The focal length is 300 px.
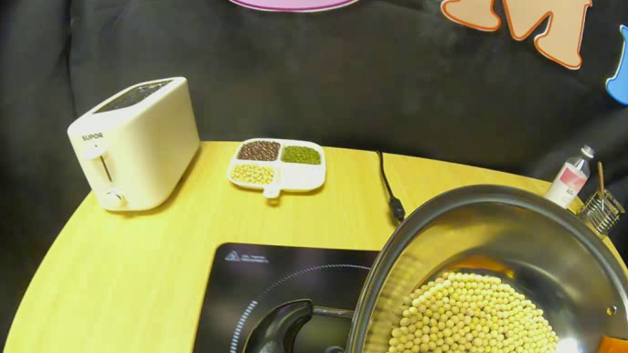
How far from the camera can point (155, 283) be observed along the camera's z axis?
0.269 metres

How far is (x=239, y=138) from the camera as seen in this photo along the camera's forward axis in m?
0.556

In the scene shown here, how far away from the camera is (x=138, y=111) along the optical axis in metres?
0.296

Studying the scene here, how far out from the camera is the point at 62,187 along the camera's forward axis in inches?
17.66

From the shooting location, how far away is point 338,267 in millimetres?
262

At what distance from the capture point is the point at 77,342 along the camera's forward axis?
182 mm

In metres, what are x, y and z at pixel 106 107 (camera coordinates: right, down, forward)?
(-0.287, -0.130, 0.331)

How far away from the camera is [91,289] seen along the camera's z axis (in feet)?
0.798

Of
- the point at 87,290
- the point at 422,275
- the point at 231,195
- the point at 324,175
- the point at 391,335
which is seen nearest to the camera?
the point at 391,335

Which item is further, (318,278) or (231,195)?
(231,195)

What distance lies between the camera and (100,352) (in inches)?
7.17

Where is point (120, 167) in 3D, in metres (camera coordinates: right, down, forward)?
(-0.233, -0.024, 0.302)

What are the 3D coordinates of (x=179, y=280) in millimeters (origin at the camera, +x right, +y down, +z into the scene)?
(-150, 124, 279)

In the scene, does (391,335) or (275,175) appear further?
(275,175)

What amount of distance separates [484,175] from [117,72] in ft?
2.562

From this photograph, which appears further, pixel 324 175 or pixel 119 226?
pixel 324 175

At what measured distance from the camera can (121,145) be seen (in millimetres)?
287

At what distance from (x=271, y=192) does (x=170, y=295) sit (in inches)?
8.17

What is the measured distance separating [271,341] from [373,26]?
0.488m

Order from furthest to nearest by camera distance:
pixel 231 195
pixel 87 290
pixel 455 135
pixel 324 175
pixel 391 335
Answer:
pixel 455 135, pixel 324 175, pixel 231 195, pixel 87 290, pixel 391 335

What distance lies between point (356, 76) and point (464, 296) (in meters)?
0.421

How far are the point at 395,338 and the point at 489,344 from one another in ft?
0.250

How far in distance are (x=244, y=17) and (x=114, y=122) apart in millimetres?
282
